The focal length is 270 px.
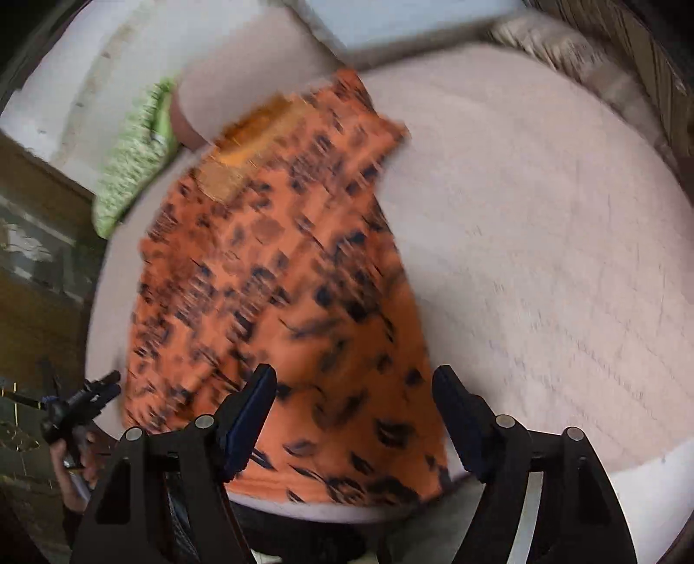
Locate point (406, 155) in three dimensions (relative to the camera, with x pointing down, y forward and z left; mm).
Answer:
(-135, 239, -57)

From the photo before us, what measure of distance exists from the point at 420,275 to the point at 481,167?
11.7cm

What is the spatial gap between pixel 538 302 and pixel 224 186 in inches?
17.30

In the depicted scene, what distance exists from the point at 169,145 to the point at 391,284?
78.9cm

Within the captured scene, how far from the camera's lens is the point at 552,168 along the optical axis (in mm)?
165

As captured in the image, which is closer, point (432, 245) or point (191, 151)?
point (432, 245)

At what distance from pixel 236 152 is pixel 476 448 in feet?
1.644

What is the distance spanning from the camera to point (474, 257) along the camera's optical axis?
0.575 ft

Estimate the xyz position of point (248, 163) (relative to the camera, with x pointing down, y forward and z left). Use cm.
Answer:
(-20.0, 36.6, 16.0)

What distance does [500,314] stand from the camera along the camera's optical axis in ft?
0.507

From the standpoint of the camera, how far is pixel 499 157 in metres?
0.191

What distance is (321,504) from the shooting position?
0.543 ft

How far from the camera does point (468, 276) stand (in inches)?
6.80

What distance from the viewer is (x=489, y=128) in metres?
0.206

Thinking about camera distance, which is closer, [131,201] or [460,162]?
[460,162]

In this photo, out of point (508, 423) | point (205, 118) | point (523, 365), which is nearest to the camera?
point (508, 423)

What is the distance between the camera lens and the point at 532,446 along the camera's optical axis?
0.053 m

